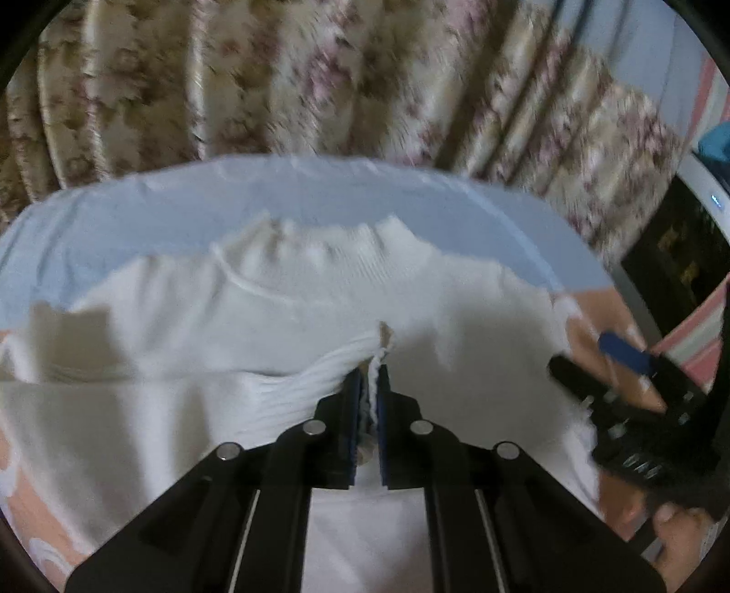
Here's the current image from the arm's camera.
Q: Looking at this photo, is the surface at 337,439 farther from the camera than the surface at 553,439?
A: nope
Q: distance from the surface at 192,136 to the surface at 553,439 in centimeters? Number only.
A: 70.4
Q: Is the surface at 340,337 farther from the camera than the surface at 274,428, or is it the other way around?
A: surface at 340,337
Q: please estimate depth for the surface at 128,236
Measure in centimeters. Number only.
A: 19.8
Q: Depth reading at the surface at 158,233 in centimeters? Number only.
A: 20.9
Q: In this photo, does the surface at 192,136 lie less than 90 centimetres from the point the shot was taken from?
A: yep
